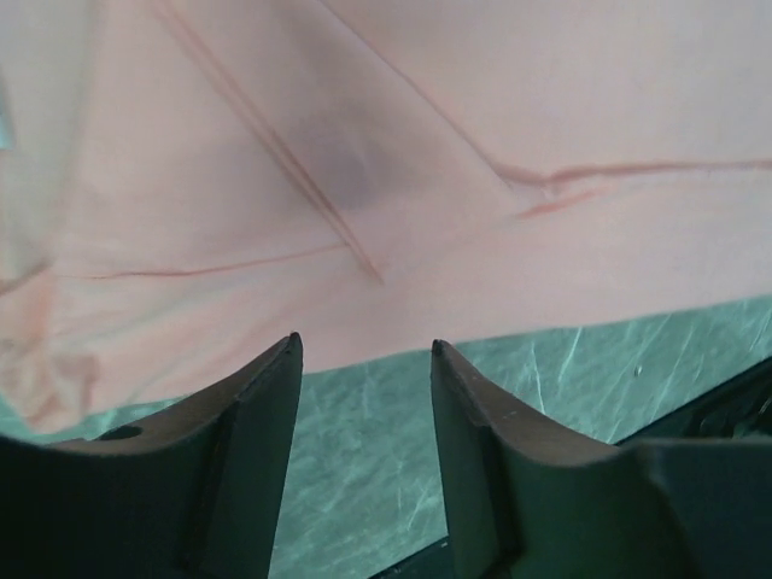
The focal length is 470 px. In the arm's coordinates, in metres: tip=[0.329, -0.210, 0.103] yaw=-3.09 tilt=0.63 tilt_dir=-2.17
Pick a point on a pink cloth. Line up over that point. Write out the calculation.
Pink cloth: pixel (376, 177)
Going straight down, the gripper lands at: (298, 263)
Offset right in the image ≈ 0.039 m
Offset up in the image ≈ 0.038 m
Image right, in the arm's axes = (cos(yaw), sin(yaw)) = (cos(-3.09), sin(-3.09)) = (-0.999, -0.052)
Image up, in the arm's axes = (-sin(yaw), cos(yaw)) = (0.052, -0.999)
Move = offset right × image right + offset up × image up = 0.039 × (-0.999, -0.052) + 0.038 × (0.052, -0.999) = (-0.037, -0.040) m
Goal = tip + move = (0.329, -0.210) + (-0.037, -0.040) = (0.292, -0.250) m
Distance to move = √((-0.037)² + (-0.040)²) = 0.054 m
Lined up already (within 0.02 m)? 0.054 ≥ 0.02, so no
